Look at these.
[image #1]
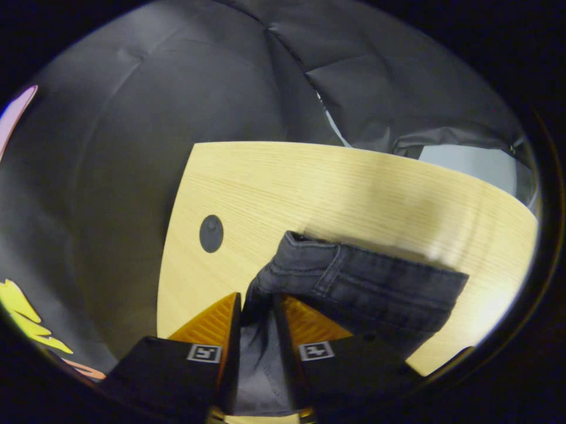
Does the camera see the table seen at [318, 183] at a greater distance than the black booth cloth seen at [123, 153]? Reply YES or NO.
NO
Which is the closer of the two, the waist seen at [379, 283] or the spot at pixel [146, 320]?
The waist seen at [379, 283]
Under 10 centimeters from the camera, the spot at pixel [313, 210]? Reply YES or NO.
NO
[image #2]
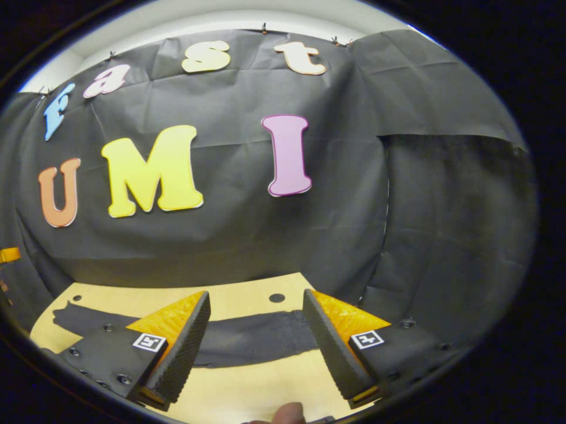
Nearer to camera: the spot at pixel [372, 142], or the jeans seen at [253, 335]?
The jeans seen at [253, 335]
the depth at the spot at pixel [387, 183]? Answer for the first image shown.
13.7 centimeters
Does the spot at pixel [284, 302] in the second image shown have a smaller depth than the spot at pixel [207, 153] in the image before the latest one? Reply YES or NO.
NO
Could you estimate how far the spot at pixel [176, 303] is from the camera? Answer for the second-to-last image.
27.6 centimeters
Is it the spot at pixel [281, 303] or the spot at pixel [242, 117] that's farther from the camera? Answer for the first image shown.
The spot at pixel [242, 117]
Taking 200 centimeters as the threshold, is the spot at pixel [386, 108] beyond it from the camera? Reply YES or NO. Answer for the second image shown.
NO
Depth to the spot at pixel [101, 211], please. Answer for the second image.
43.3 centimeters
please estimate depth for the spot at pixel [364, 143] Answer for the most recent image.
76.7 centimeters
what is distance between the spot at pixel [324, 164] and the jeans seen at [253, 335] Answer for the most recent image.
69.4 centimeters
